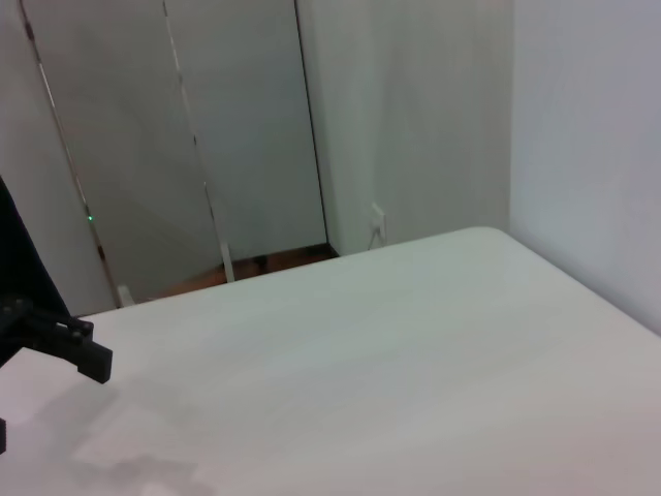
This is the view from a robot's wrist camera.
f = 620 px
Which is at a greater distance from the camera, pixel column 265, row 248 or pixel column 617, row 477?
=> pixel column 265, row 248
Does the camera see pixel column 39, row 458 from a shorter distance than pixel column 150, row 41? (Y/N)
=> Y
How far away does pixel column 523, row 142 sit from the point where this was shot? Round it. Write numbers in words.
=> sixty-three centimetres
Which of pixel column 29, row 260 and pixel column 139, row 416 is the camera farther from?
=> pixel column 29, row 260
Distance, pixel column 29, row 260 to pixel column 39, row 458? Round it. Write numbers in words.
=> ninety-one centimetres
